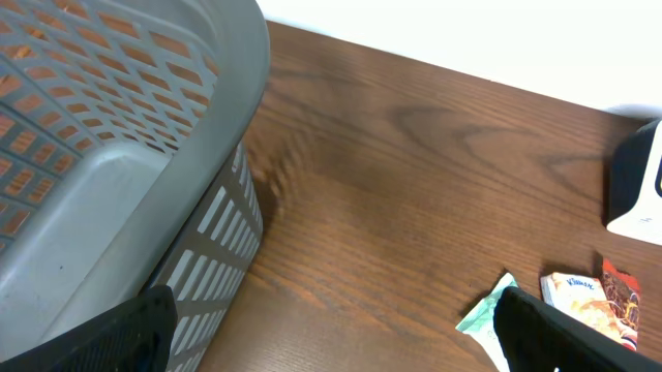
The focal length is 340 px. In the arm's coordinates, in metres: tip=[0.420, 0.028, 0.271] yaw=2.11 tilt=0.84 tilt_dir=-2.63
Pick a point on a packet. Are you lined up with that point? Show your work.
Packet: pixel (477, 324)
Where the gripper would land if lowered vertically: (324, 317)
Offset right in the picture ≈ 0.156 m
Offset up in the picture ≈ -0.007 m
Picture right, in the arm's axes = (cos(yaw), sin(yaw)) = (cos(2.11), sin(2.11)) = (-0.513, 0.858)
Picture up, in the arm's axes = (-sin(yaw), cos(yaw)) = (-0.858, -0.513)
Move = offset right * picture right + offset up * picture up = 0.156 * (-0.513, 0.858) + (-0.007) * (-0.858, -0.513) = (-0.074, 0.137) m
Goal = tip + move = (0.420, 0.028) + (-0.074, 0.137) = (0.346, 0.165) m
Length of the move = sqrt((-0.074)^2 + 0.137^2) = 0.156 m
Lined up (within 0.02 m)? 0.156 >= 0.02, so no
